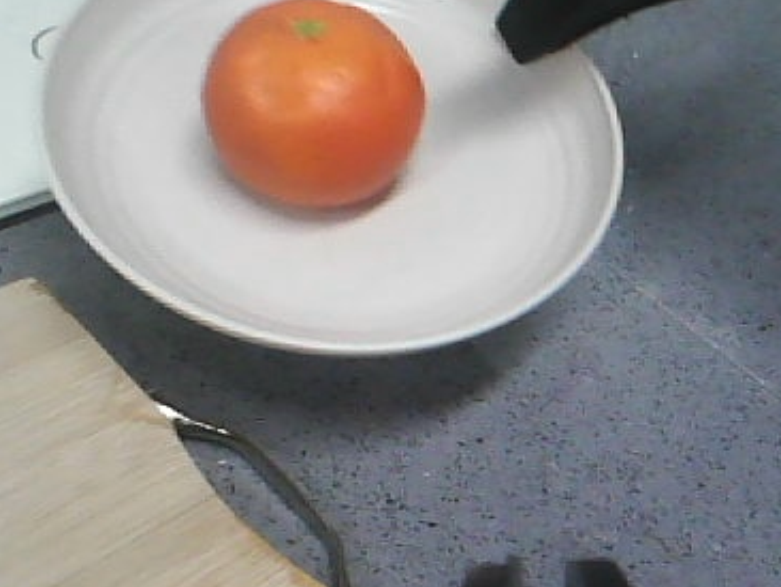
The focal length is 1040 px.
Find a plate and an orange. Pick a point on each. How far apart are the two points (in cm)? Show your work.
Plate: at (502, 203), depth ≈ 39.9 cm
Orange: at (312, 97), depth ≈ 34.0 cm
Difference across the image ≈ 6.4 cm
Depth difference = 39.9 − 34.0 = 5.9 cm
Distance = √(difference across the image² + depth difference²) = √(6.4² + 5.9²) = 8.7 cm
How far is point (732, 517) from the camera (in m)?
0.40
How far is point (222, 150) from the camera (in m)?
0.35
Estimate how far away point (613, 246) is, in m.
0.49
